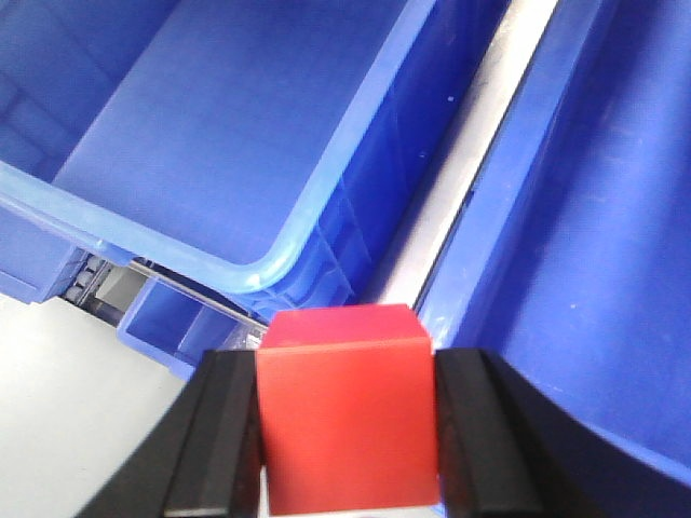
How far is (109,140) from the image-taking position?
492mm

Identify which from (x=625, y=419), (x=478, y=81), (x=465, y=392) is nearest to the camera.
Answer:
(x=465, y=392)

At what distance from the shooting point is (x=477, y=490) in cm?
7.0

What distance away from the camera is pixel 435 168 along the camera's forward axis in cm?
42.2

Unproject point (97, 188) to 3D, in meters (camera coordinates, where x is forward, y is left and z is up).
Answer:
(0.473, 0.217, 0.047)

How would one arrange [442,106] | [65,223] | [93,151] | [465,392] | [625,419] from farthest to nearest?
[93,151], [442,106], [625,419], [65,223], [465,392]

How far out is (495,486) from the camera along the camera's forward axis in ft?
0.23

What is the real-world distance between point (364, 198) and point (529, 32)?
9.11 inches

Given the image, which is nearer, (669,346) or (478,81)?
(669,346)

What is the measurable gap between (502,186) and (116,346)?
133.4cm

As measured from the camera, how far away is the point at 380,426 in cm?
10.2

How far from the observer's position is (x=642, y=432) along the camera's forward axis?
346mm

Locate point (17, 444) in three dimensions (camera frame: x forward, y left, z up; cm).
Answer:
(130.1, 79.0, -49.1)

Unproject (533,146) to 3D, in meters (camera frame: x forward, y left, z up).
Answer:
(0.257, -0.090, 0.046)

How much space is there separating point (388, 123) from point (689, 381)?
26.1cm

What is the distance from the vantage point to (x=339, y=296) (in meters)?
0.36

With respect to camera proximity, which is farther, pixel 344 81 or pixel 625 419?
pixel 344 81

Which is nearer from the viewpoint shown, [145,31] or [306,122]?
[306,122]

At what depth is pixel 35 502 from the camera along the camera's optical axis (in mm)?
1219

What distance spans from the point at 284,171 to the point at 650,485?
402mm

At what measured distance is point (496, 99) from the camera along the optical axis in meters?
0.43

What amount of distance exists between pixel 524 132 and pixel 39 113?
1.313 feet
